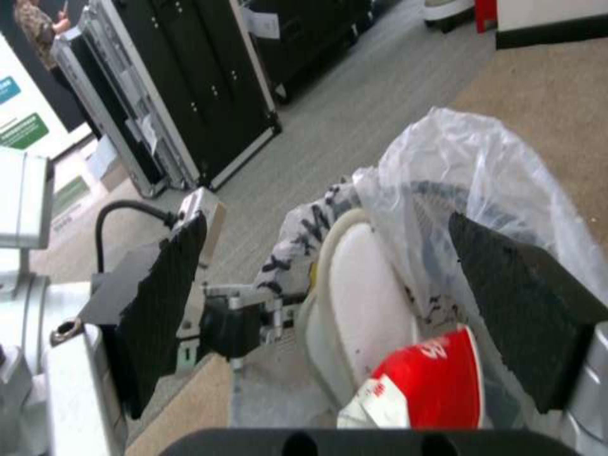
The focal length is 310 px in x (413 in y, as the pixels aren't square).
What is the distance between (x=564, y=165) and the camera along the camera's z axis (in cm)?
63.6

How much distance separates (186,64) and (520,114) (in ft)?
3.779

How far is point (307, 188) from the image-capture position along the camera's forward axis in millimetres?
1083

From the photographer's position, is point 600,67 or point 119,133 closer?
point 600,67

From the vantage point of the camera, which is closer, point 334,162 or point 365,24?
point 334,162

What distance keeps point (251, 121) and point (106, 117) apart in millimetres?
735

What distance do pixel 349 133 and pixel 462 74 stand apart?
432 mm

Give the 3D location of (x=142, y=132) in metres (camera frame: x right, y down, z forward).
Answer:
(-0.787, -0.346, 1.472)

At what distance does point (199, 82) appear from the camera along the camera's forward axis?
1.240 m

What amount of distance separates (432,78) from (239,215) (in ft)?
2.804

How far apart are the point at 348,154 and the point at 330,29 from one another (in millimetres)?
870

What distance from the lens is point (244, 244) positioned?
3.429 feet

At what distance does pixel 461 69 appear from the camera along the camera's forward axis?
3.658 ft

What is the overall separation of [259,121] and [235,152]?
0.524ft

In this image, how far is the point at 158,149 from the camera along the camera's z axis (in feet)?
4.711

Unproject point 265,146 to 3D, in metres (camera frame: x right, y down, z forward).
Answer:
(-0.197, -0.303, 1.521)

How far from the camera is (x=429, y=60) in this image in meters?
1.300

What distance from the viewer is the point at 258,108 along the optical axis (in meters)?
1.389

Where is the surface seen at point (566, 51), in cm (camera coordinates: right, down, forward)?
(78.1, -39.3, 89.2)

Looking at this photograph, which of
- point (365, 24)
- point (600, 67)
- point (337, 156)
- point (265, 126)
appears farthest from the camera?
point (365, 24)

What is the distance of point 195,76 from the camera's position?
48.43 inches

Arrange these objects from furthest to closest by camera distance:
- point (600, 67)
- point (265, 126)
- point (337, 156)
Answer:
point (265, 126), point (337, 156), point (600, 67)

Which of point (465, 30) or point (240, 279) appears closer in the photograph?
point (240, 279)
